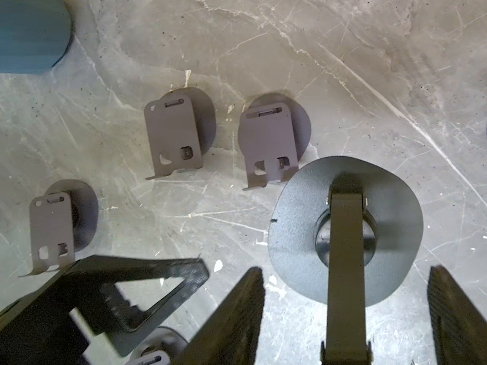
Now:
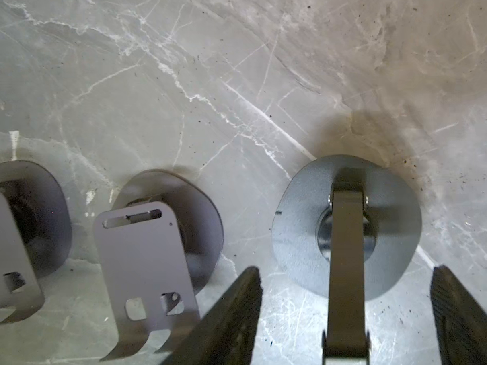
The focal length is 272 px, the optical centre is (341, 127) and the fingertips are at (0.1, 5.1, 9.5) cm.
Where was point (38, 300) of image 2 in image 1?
[199, 164]
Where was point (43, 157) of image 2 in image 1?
[204, 85]
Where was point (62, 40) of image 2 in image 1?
[224, 19]
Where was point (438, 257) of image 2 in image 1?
[441, 144]
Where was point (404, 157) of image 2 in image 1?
[421, 84]
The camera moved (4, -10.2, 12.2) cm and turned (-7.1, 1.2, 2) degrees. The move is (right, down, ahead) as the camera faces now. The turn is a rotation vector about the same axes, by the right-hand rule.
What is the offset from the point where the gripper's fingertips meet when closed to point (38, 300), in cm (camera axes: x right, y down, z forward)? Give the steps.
Same point in image 1: (199, 164)
Lens distortion: small
Corrected for the turn = (199, 164) rotated by (7.1, -1.2, -2) degrees = (194, 135)
Shift in y = 135 - 300 = -165 px
Pixels from centre = 135 - 127 = 8 px
Depth = (focal length · move down - pixels from centre · move ahead) / shift = (272 · (-10.2) - 8 · 12.2) / (-165) = (-2774.4 - 97.6) / (-165) = -2872 / (-165) = 17.4 cm
Right of the camera ≈ -19.4 cm
Down from the camera ≈ 10.3 cm
Offset = (right, down, depth) - fingertips = (-19.4, 10.3, 17.4) - (0.1, 5.1, 9.5) = (-19.5, 5.2, 7.9) cm
Is that point where the fingertips would close? no
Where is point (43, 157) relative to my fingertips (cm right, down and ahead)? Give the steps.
Same point in image 1: (204, 85)
Lens distortion: small
Corrected for the turn = (204, 85) rotated by (7.1, -1.2, -2) degrees = (191, 54)
Shift in x = 191 - 43 = 148 px
Pixels from centre = 191 - 341 = -150 px
Depth = (focal length · move right - pixels from centre · move ahead) / shift = (272 · 4 - (-150) · 12.2) / 148 = (1088 - (-1830)) / 148 = 2918 / 148 = 19.7 cm
Right of the camera ≈ -21.7 cm
Down from the camera ≈ 2.0 cm
Offset = (right, down, depth) - fingertips = (-21.7, 2.0, 19.7) - (0.1, 5.1, 9.5) = (-21.8, -3.1, 10.2) cm
Is that point where the fingertips would close? no
